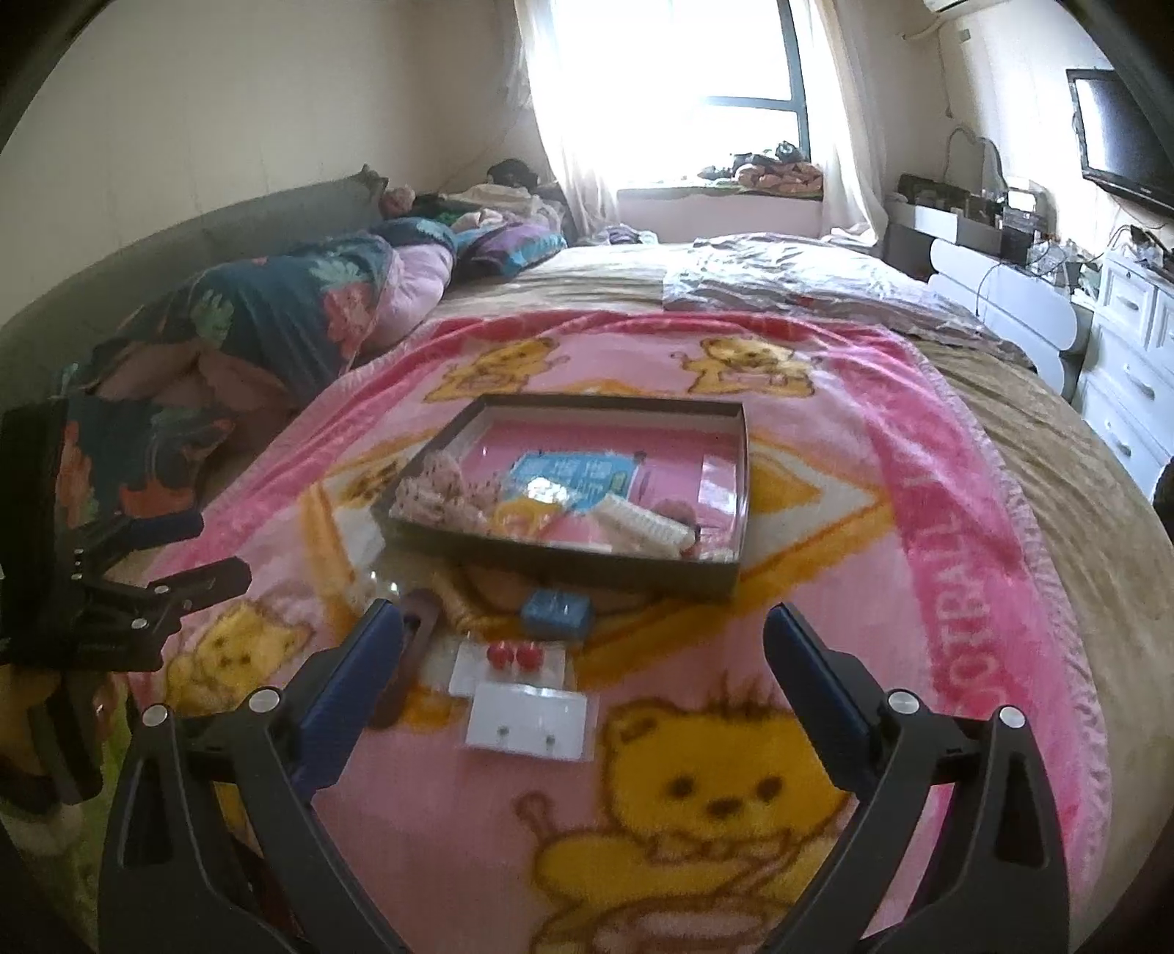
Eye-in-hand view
(1) Okay, and how long is the small blue box seen at <552, 614>? (Unit: centimeters) Round it.
Solution: 5
(2) Checking: how far is the small blue box seen at <552, 614> from my camera right now? (Unit: centimeters) Round it.
Solution: 28
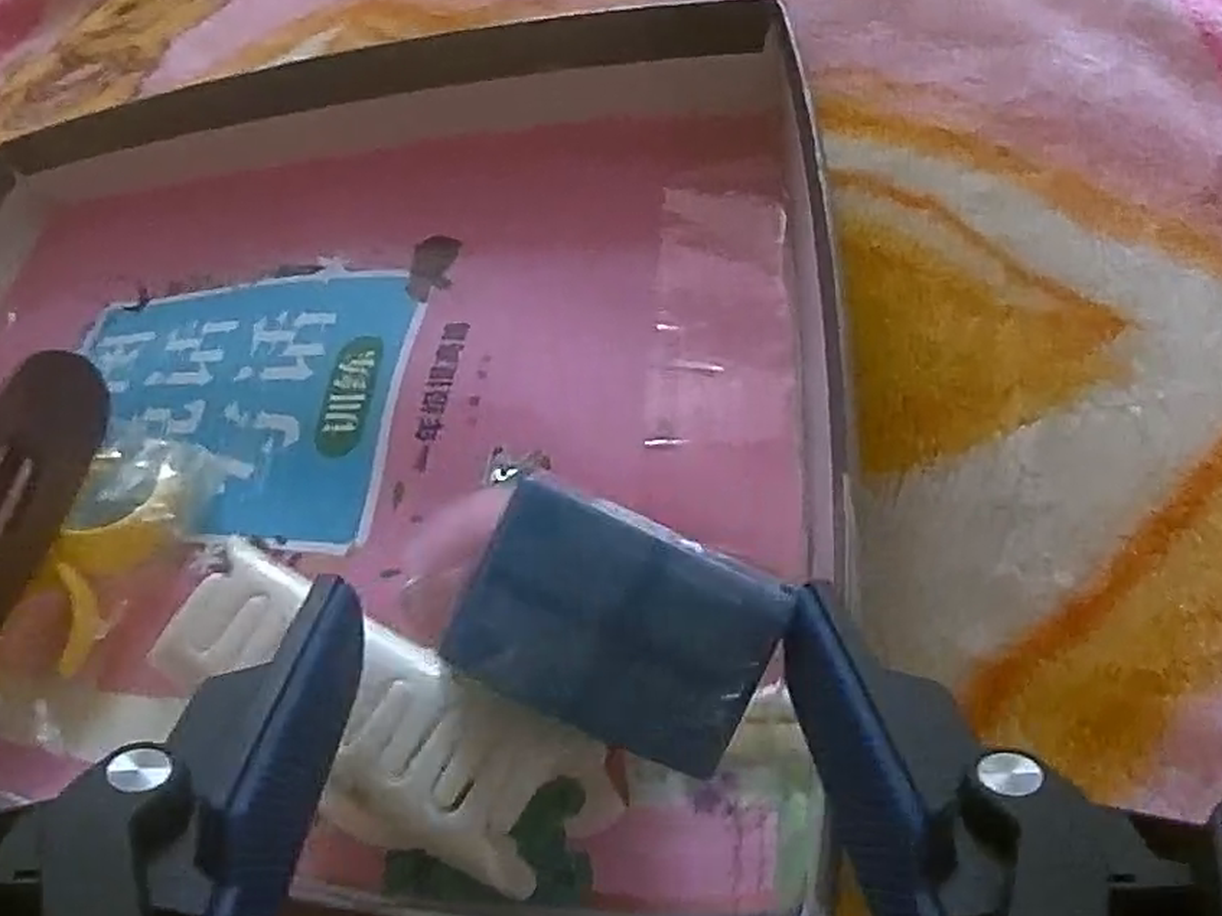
(3) Checking: how far is the small blue box from my camera right now? (Unit: centimeters) Round it.
Solution: 12
